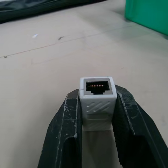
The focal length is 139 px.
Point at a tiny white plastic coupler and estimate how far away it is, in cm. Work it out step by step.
Location: (97, 102)
Edge pixels: (81, 104), (115, 103)
Size in pixels = sqrt((115 - 81)^2 + (104 - 103)^2) = 34 px
True size ≈ 1.9 cm
Depth = focal length * true size / size in pixels = 139 * 1.9 / 34 = 7.8 cm
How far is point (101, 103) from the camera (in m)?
0.076
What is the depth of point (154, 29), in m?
0.237
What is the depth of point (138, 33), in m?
0.242
